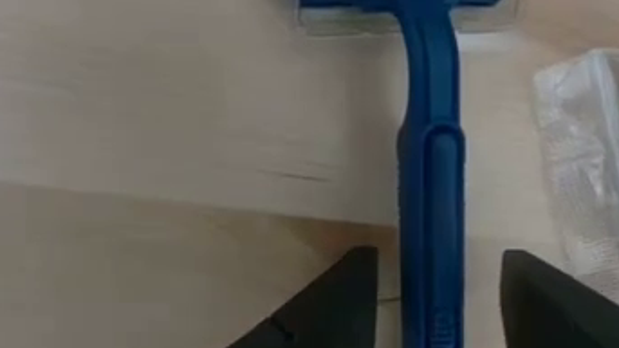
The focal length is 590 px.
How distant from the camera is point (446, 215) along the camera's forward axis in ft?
0.30

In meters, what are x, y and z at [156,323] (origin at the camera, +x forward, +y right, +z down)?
(0.099, -0.024, 0.024)

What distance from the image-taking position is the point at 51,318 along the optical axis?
0.309 ft

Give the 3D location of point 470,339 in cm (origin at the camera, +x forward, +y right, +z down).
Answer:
(11.8, 3.3, 3.4)

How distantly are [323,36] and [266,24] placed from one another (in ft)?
0.03

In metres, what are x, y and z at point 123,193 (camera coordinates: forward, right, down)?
(0.095, -0.028, 0.003)

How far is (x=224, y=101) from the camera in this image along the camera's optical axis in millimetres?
97

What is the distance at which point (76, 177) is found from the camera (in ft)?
0.30

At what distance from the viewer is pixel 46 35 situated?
89 mm

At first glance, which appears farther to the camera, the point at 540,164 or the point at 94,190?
the point at 540,164

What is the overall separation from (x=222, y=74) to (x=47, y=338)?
48 mm

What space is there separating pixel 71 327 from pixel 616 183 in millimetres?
112

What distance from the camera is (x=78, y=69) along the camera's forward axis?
0.09 metres

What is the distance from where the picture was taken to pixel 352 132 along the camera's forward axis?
0.343 ft

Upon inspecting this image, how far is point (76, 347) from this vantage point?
0.10 meters

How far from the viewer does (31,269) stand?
3.64 inches

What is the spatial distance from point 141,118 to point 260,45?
22mm

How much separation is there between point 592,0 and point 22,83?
0.11 m

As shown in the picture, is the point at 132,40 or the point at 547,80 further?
the point at 547,80

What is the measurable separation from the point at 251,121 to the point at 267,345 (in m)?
0.04
